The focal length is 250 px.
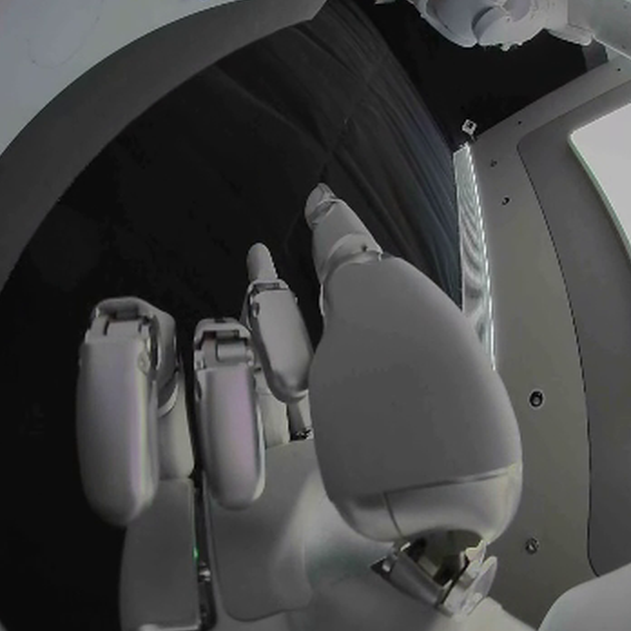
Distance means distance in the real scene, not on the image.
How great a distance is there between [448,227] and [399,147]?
0.679 metres

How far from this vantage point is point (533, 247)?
1.211 metres

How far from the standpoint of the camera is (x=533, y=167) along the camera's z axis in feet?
4.450

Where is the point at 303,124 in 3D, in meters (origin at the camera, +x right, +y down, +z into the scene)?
(-0.045, -0.529, 0.742)

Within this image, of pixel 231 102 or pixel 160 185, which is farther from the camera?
pixel 231 102

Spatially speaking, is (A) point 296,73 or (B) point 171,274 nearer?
(B) point 171,274

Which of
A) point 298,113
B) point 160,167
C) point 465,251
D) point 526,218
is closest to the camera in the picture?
point 160,167

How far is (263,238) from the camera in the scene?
57.6 cm

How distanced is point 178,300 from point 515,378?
1.534 m

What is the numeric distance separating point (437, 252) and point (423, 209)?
0.767 feet

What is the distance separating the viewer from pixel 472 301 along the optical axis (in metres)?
1.477

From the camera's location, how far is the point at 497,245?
147.7cm

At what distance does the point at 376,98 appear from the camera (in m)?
1.204

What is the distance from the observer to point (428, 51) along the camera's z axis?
5.641 ft

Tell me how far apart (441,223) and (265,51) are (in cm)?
139.9

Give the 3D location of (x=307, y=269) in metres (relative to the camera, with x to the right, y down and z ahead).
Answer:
(-0.022, -0.100, 0.657)

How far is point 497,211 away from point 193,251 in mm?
2134

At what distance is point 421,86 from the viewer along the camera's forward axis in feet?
6.496

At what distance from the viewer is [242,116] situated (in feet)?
1.899

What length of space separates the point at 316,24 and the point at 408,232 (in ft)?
3.456

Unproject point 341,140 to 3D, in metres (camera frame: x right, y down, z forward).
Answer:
(0.102, -0.563, 0.878)

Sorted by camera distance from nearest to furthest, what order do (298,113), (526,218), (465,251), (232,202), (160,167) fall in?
(160,167) → (232,202) → (298,113) → (526,218) → (465,251)

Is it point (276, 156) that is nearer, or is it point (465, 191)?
point (276, 156)
